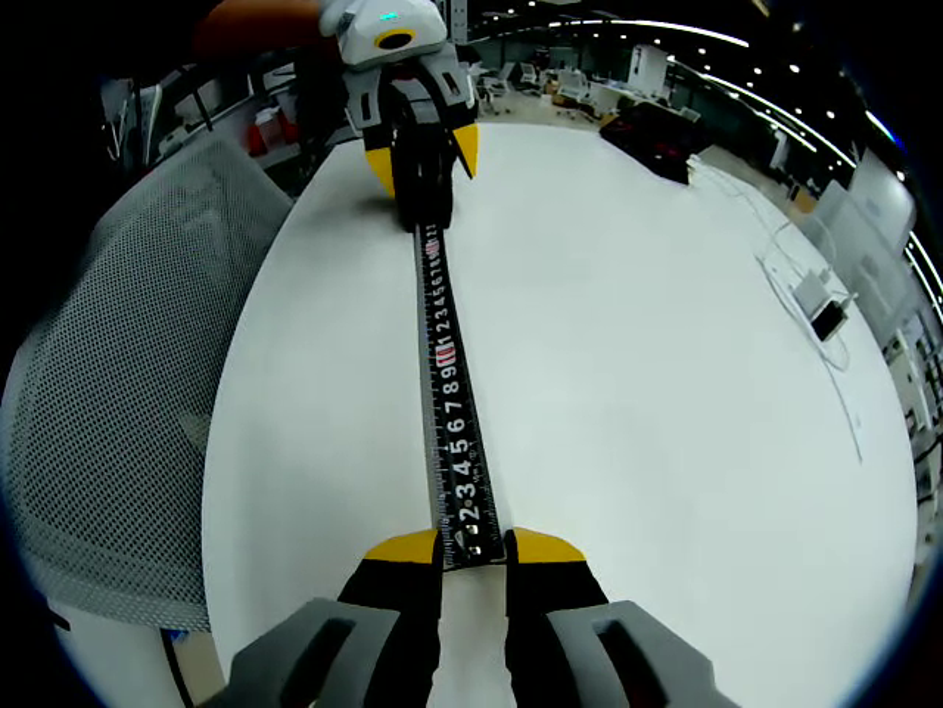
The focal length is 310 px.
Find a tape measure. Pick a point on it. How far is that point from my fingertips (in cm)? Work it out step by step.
Where the fingertips would meet: at (483, 517), depth ≈ 12.5 cm
Tape measure: at (460, 483), depth ≈ 12.6 cm
Forward = object depth − fingertip depth = 12.6 − 12.5 = 0.1 cm
Right of the fingertips ≈ -1.0 cm
Down from the fingertips ≈ -1.6 cm
Distance = √(forward² + right² + down²) = √(0.1² + (-1.0)² + (-1.6)²) = 1.9 cm
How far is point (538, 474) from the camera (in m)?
0.14
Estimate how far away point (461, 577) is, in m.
0.12
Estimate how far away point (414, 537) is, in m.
0.09
